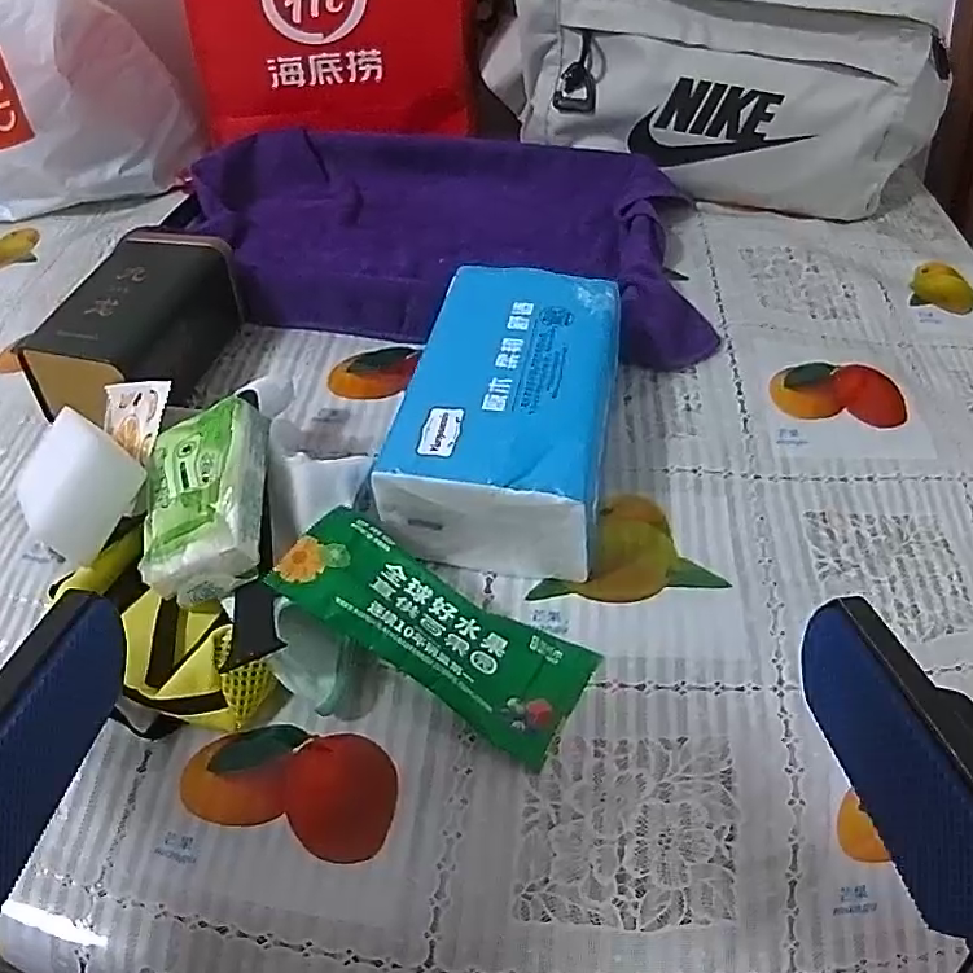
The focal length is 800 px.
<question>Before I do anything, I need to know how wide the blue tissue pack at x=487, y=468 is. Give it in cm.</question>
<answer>About 9 cm across.</answer>
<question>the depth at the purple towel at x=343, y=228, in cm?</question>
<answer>57 cm or so.</answer>
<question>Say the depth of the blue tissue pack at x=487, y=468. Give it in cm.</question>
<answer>Estimated at 31 cm.</answer>
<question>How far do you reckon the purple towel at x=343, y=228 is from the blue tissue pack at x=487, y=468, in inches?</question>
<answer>That's roughly 12 in.</answer>
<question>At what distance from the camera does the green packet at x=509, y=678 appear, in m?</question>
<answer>The green packet at x=509, y=678 sits about 0.29 m away.</answer>
